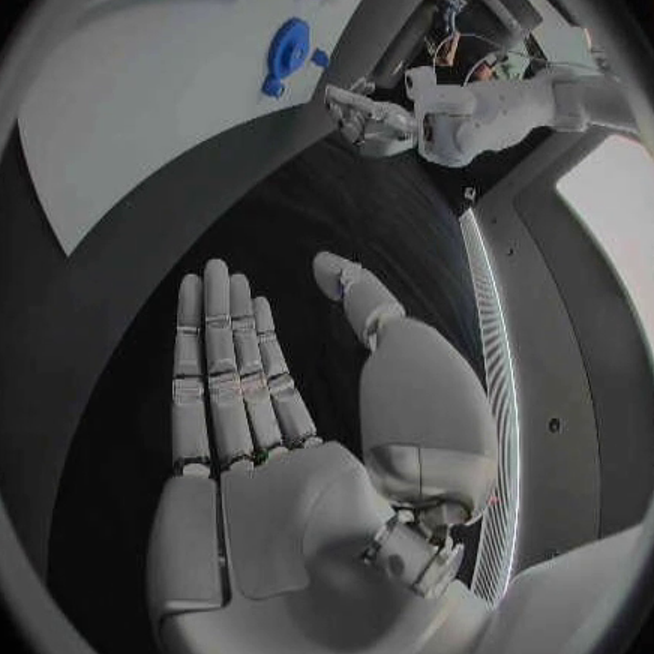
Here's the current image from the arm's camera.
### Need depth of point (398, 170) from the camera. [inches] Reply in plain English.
The camera sees point (398, 170) at a depth of 67.6 inches.

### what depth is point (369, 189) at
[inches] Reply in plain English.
In camera coordinates, point (369, 189) has a depth of 47.0 inches.

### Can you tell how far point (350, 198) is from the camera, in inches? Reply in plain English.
Point (350, 198) has a depth from the camera of 40.4 inches.

